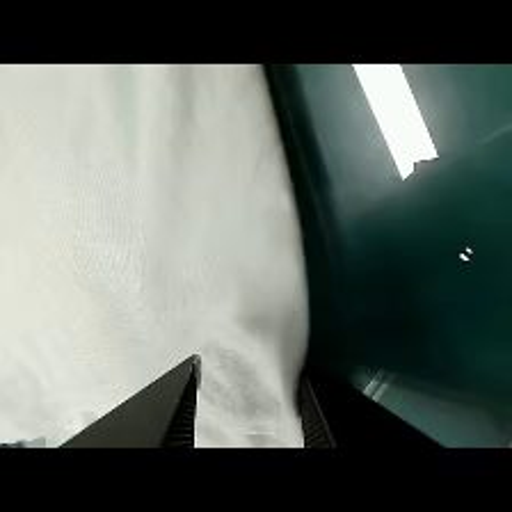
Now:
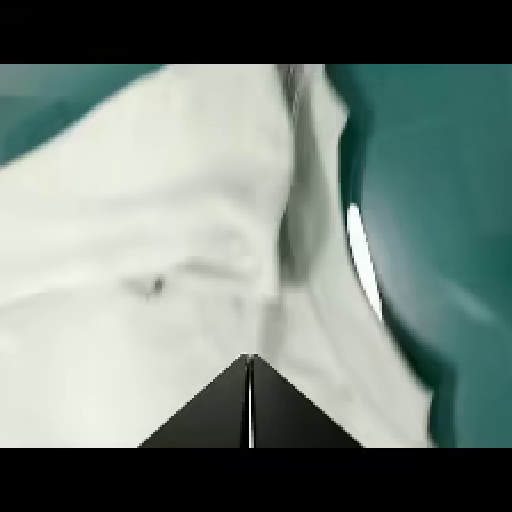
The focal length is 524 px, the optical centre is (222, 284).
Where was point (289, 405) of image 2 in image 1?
on the gripper
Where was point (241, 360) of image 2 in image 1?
on the gripper
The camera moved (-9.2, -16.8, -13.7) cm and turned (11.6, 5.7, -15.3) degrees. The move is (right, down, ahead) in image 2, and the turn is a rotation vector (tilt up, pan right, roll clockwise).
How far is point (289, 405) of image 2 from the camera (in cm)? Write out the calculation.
Same point in image 1: it moves with the camera, so can't triangulate
Estimated depth ≈ 12.5 cm
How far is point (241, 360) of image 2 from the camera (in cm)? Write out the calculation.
Same point in image 1: it moves with the camera, so can't triangulate
Estimated depth ≈ 16.2 cm
